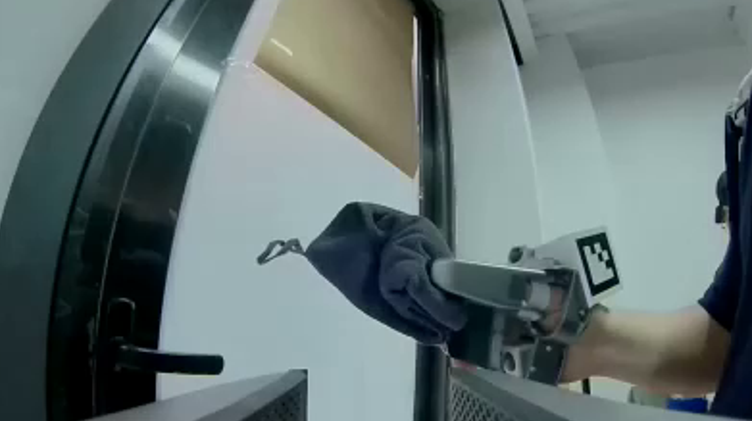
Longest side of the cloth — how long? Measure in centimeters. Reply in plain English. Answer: Best guess, 14.7 centimeters.
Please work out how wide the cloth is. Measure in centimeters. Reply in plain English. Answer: Somewhere near 9.6 centimeters.
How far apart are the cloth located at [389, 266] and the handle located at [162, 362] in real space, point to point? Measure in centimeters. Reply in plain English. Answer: That's roughly 25.2 centimeters.
